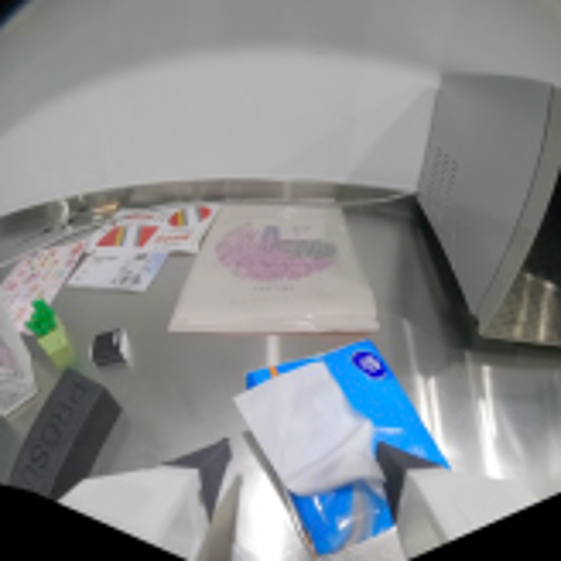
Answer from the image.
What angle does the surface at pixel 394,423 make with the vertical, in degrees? 89
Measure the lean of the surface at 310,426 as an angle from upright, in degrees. 87
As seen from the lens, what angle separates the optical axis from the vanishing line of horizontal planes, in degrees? 39
